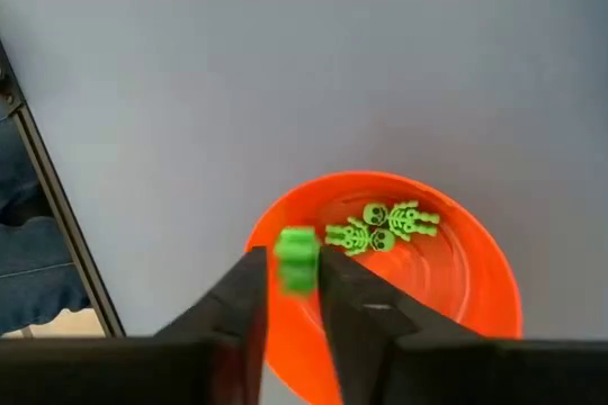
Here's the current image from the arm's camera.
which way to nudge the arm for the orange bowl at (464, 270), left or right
My answer: right.

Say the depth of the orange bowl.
177 mm or so.

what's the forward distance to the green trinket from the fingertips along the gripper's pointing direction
About 6 mm.

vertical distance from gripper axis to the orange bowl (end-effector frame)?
Should be 38 mm down.

